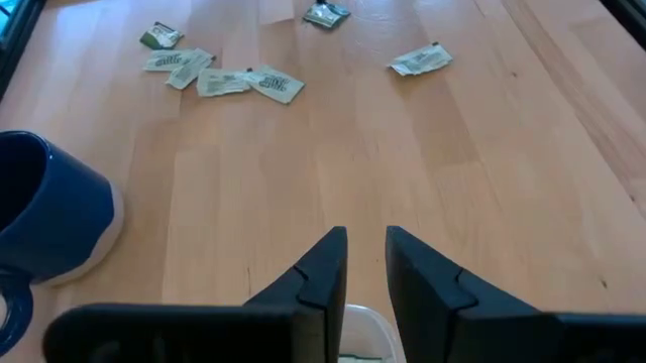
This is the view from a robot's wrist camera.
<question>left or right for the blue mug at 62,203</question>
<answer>Left.</answer>
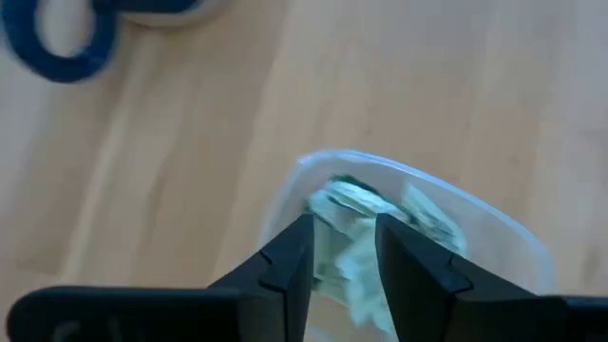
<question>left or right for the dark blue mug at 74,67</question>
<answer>Left.</answer>
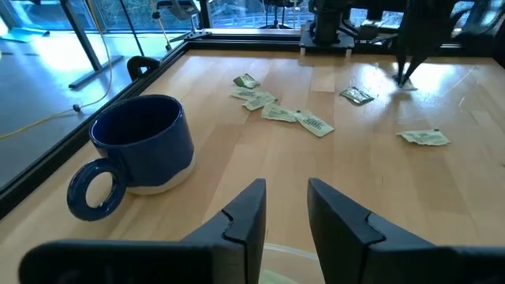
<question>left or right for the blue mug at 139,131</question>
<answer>Left.</answer>
